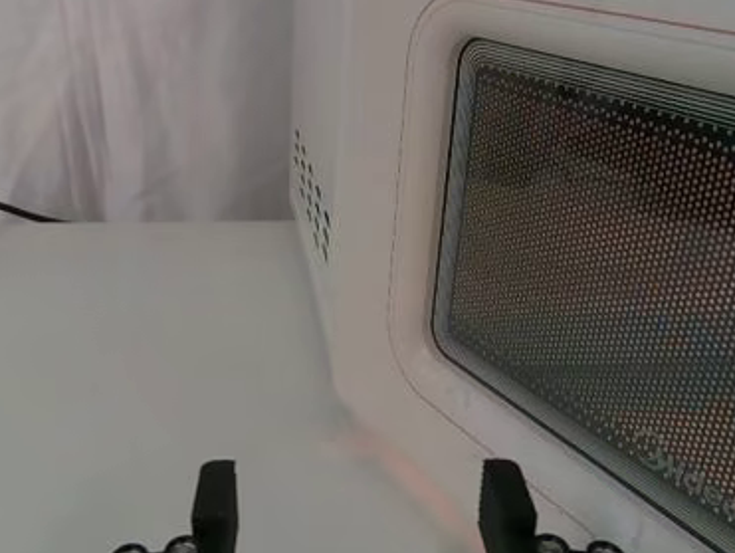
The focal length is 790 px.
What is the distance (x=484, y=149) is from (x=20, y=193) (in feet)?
1.650

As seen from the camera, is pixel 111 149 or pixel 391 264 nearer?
pixel 391 264

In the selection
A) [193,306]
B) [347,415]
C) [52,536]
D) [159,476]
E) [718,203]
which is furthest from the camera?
[193,306]

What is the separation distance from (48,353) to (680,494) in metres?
0.332

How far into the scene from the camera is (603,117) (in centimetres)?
23.8

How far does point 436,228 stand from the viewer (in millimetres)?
310

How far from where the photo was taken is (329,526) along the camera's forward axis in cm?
33.1

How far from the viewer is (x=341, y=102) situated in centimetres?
33.1

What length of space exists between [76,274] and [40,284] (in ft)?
0.086

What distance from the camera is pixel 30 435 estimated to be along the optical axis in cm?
37.0

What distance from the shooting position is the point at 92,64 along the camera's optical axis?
0.616 meters

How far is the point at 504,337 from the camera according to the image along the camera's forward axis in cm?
29.5

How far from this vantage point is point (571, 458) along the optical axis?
27.6cm

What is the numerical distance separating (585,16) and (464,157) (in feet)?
0.248

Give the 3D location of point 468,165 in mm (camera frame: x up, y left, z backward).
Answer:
(41, -37, -289)

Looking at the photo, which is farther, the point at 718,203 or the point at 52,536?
the point at 52,536

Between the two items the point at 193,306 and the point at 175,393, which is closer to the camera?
the point at 175,393

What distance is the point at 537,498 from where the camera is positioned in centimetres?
28.9

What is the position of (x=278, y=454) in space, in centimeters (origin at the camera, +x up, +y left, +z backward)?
(-8.2, 4.2, -36.9)

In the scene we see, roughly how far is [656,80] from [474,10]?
7.0cm

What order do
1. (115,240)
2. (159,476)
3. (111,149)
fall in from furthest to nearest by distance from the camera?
1. (111,149)
2. (115,240)
3. (159,476)

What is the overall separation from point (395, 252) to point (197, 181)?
0.380 m

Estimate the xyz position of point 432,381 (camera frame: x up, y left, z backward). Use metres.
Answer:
(-0.042, -0.026, -0.327)
